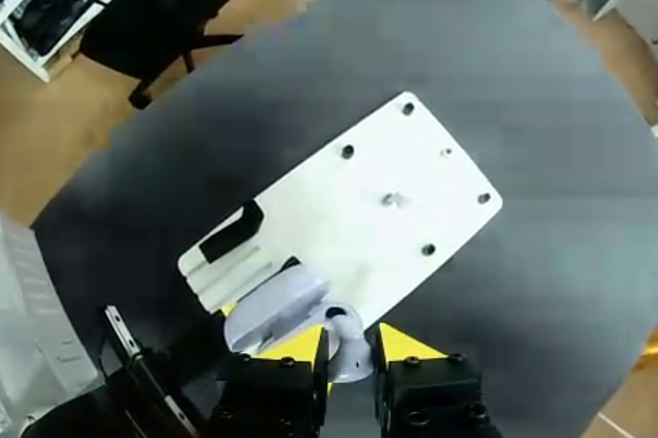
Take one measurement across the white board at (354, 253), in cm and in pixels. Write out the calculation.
Real size ≈ 15.9 cm
Edges: (292, 169), (393, 305)
Size in pixels = √((393 − 292)² + (305 − 169)²) = 169 px
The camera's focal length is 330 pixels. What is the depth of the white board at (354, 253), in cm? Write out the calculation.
Distance from the camera = focal length × real size ÷ size in pixels = 330 × 15.9 ÷ 169 = 31.0 cm
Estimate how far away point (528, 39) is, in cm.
38.6
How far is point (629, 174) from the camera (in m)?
0.363
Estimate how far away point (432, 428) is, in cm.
6.5
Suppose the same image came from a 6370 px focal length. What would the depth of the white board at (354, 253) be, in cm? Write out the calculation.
Distance from the camera = focal length × real size ÷ size in pixels = 6370 × 15.9 ÷ 169 = 599.3 cm
